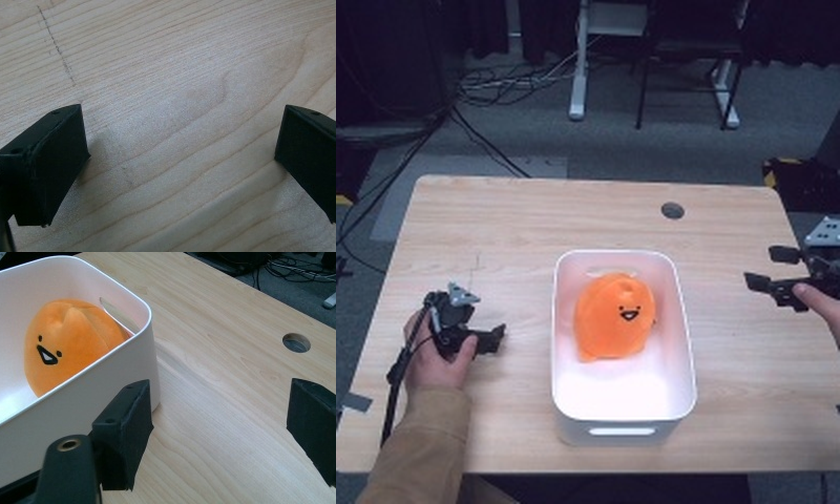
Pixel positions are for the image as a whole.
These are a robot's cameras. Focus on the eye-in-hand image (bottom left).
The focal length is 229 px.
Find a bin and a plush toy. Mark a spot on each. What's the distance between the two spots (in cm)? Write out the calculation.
Bin: at (108, 382), depth ≈ 19.6 cm
Plush toy: at (64, 349), depth ≈ 20.6 cm
Gap in the image plane ≈ 5.4 cm
Depth gap = 20.6 − 19.6 = 1.0 cm
Distance = √(gap in the image plane² + depth gap²) = √(5.4² + 1.0²) = 5.5 cm
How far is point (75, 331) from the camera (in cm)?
20.2
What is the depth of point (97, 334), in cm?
21.0
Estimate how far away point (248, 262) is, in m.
1.63
